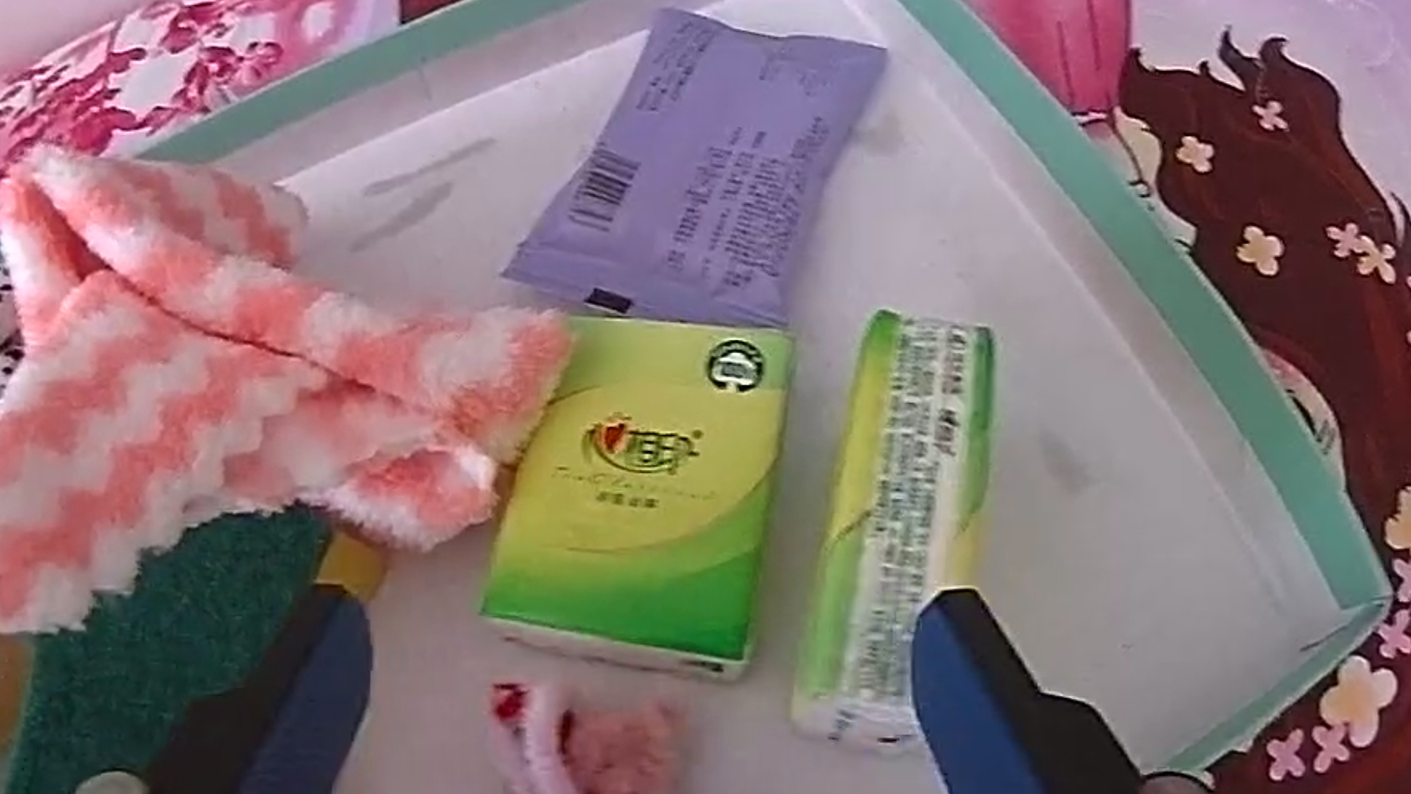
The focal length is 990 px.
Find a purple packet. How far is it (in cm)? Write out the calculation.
Location: (701, 186)
Endpoints: (600, 130), (814, 215)
Size in the image = √((814 − 600)² + (215 − 130)²) = 230 px
Physical size ≈ 5.2 cm
Depth = focal length × physical size ÷ size in the image = 990 × 5.2 ÷ 230 = 22.4 cm
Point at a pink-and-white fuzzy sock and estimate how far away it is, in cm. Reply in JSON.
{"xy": [228, 397], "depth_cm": 15.3}
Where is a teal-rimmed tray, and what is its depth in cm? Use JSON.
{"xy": [1190, 313], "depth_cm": 17.6}
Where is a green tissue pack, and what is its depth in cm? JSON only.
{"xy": [653, 488], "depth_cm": 17.3}
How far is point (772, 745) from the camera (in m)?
0.169
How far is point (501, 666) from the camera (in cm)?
18.5
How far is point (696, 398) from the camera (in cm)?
18.0
